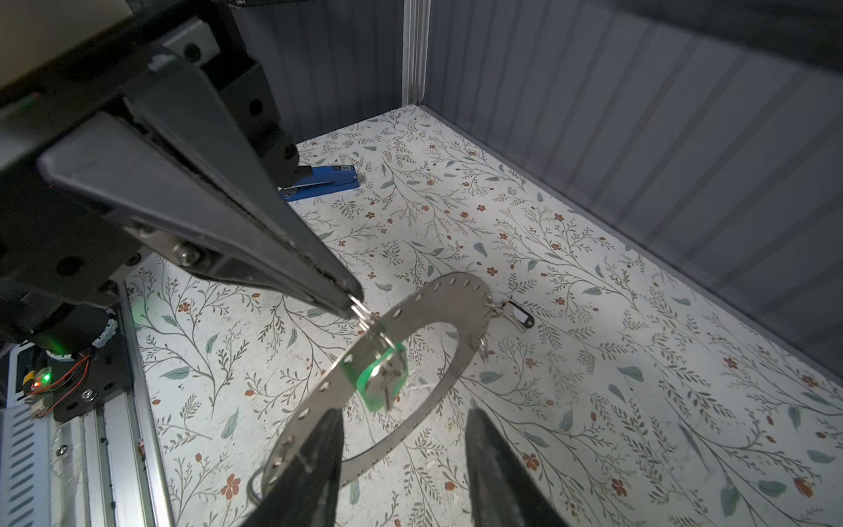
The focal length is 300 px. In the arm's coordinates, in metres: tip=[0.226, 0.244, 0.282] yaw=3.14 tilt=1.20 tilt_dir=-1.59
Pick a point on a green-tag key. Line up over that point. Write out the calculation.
Green-tag key: pixel (379, 373)
Spot straight below the gripper: (390, 503)
Error right in the picture: about -0.008 m
Error up in the picture: about 0.015 m
Picture right, in the arm's axes = (cos(yaw), sin(yaw)) = (cos(3.14), sin(3.14)) = (-1.000, 0.002)
Picture up, in the arm's axes = (-sin(yaw), cos(yaw)) = (-0.002, -1.000)
Move = error right * picture right + error up * picture up = -0.008 * (-1.000, 0.002) + 0.015 * (-0.002, -1.000) = (0.008, -0.015) m
Target = tip + move = (0.226, 0.244) + (0.008, -0.015) = (0.234, 0.229) m
Distance to move = sqrt(0.008^2 + (-0.015)^2) = 0.017 m
Lined up already (within 0.02 m)? 0.017 < 0.02, so yes
